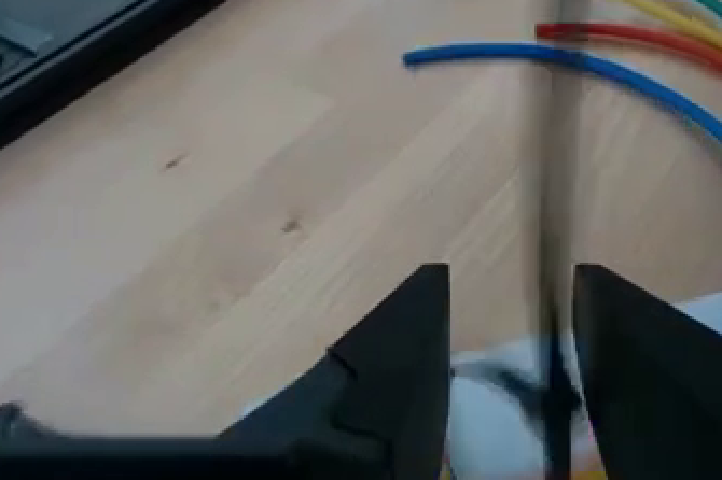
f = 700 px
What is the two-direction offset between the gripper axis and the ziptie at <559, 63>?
2.9 cm right, then 0.5 cm up
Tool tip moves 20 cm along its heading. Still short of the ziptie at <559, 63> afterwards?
No
